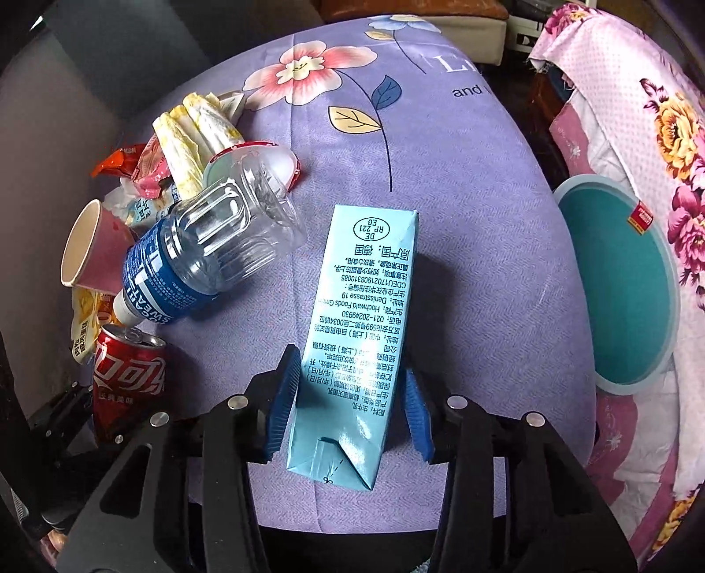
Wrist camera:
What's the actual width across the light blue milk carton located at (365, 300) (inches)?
1.5
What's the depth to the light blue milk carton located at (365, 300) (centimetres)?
10.6
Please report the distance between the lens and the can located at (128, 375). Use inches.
5.0
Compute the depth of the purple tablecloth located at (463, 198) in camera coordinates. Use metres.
0.159
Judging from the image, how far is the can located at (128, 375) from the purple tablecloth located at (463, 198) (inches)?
9.8
